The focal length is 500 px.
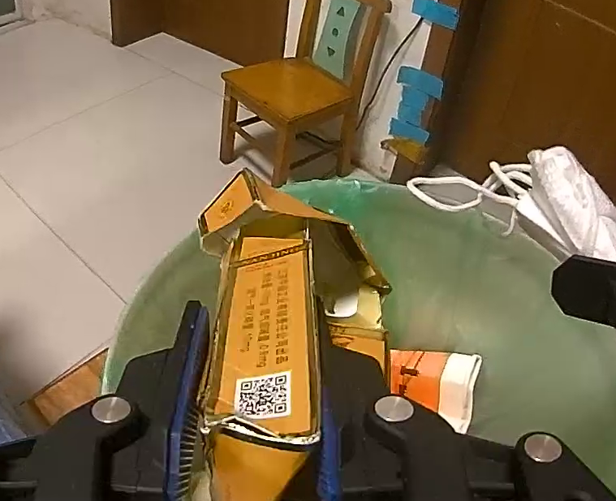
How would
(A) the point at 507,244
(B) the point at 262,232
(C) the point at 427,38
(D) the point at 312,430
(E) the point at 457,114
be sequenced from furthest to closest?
(E) the point at 457,114
(C) the point at 427,38
(A) the point at 507,244
(B) the point at 262,232
(D) the point at 312,430

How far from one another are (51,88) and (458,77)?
138.2 centimetres

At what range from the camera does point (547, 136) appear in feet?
4.19

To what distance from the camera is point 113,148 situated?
1.36 m

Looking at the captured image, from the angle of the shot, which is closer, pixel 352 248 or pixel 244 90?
pixel 352 248

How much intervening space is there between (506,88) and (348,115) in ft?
1.55

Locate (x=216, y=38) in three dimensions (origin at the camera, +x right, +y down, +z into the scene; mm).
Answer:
(-348, -819, 1786)

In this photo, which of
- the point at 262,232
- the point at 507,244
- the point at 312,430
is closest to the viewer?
the point at 312,430

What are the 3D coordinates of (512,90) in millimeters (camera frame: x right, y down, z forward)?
(584, -427, 1263)

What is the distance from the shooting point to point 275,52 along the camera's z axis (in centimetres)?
165.3

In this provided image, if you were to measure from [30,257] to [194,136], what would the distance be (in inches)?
24.73

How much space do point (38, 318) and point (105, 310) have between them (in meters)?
0.15

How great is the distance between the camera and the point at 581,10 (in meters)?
1.02

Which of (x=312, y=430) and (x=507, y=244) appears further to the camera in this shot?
(x=507, y=244)

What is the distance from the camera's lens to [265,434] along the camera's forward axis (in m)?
0.08

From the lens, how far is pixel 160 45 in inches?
73.77

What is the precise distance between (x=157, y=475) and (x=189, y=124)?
1.52 m

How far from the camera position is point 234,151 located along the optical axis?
4.530 ft

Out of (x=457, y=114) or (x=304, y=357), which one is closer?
(x=304, y=357)

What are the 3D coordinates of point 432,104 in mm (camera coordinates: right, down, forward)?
(313, -352, 1171)

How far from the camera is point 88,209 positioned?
1.18m

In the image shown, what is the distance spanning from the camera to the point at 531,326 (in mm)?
245

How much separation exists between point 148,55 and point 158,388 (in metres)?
1.99
